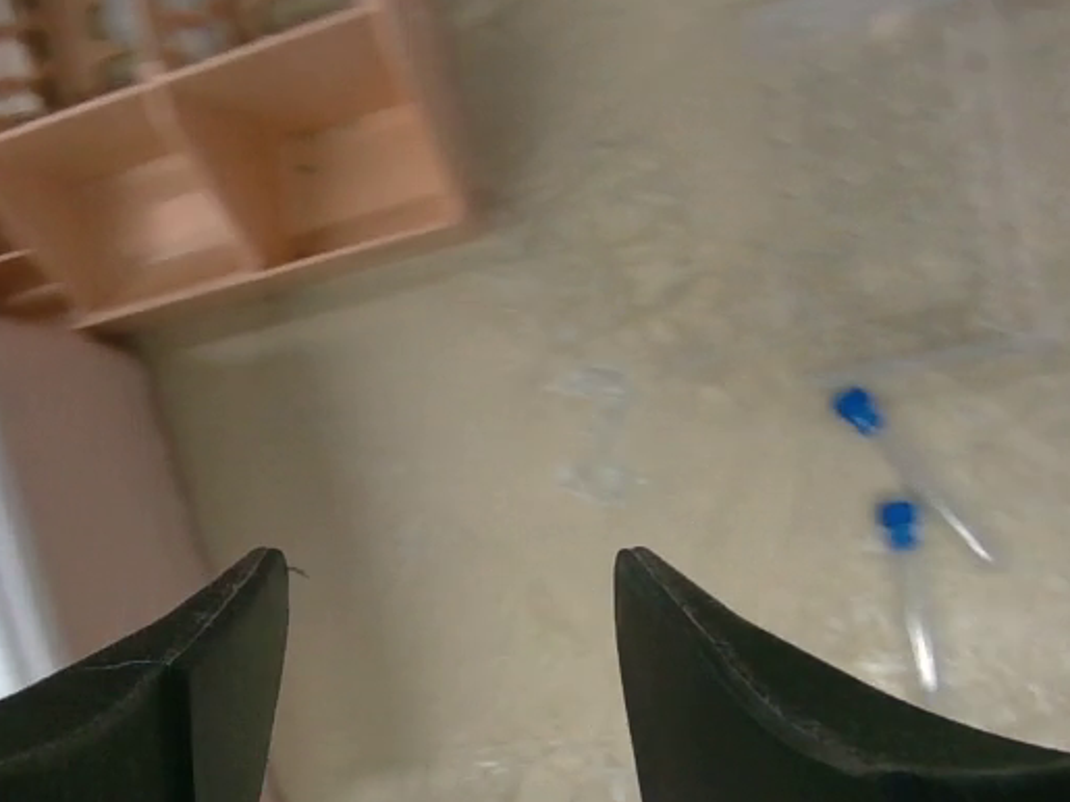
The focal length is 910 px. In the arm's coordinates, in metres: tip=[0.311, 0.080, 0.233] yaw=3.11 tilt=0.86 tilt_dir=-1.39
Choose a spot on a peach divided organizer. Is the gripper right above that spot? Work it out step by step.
Peach divided organizer: at (134, 138)
Going straight down, the gripper lands at: (586, 476)
Error right in the image ≈ -0.163 m
Error up in the image ≈ 0.129 m
Image right, in the arm's axes = (cos(yaw), sin(yaw)) = (cos(3.11), sin(3.11)) = (-1.000, 0.032)
Image up, in the arm's axes = (-sin(yaw), cos(yaw)) = (-0.032, -1.000)
Move = error right × image right + error up × image up = -0.163 × (-1.000, 0.032) + 0.129 × (-0.032, -1.000) = (0.159, -0.134) m
Target = tip + move = (0.311, 0.080) + (0.159, -0.134) = (0.470, -0.054) m
Distance to move = √(0.159² + (-0.134)²) = 0.208 m
Lined up (within 0.02 m)? 0.208 ≥ 0.02, so no
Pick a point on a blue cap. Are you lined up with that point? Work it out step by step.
Blue cap: at (854, 406)
Going straight down, the gripper lands at: (586, 476)
Error right in the image ≈ 0.100 m
Error up in the image ≈ 0.029 m
Image right, in the arm's axes = (cos(yaw), sin(yaw)) = (cos(3.11), sin(3.11)) = (-1.000, 0.032)
Image up, in the arm's axes = (-sin(yaw), cos(yaw)) = (-0.032, -1.000)
Move = error right × image right + error up × image up = 0.100 × (-1.000, 0.032) + 0.029 × (-0.032, -1.000) = (-0.101, -0.026) m
Target = tip + move = (0.311, 0.080) + (-0.101, -0.026) = (0.210, 0.054) m
Distance to move = √((-0.101)² + (-0.026)²) = 0.104 m
Lined up (within 0.02 m)? 0.104 ≥ 0.02, so no
